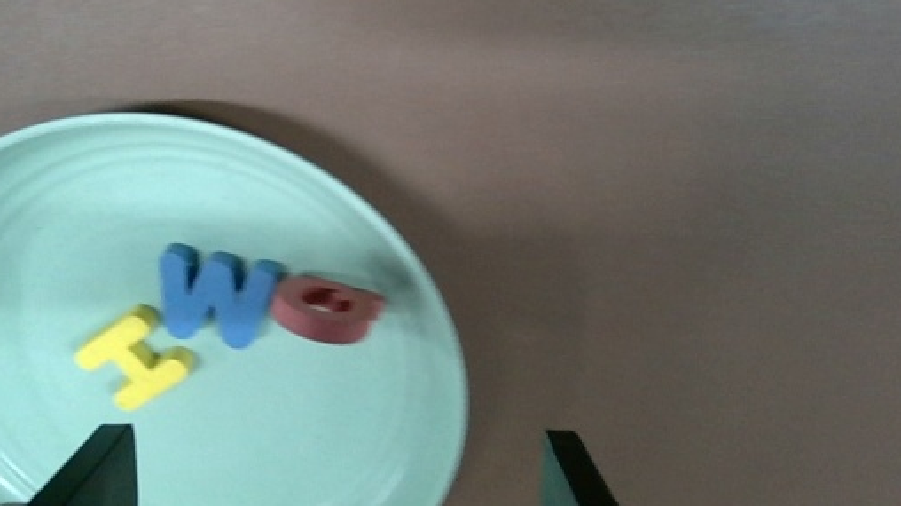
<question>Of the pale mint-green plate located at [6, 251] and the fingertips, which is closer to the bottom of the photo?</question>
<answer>the fingertips</answer>
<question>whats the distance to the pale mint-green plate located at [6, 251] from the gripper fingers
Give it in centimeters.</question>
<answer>14.6</answer>
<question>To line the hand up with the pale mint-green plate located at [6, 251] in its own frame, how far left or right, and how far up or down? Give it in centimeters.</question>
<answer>left by 11.9 and up by 4.0</answer>
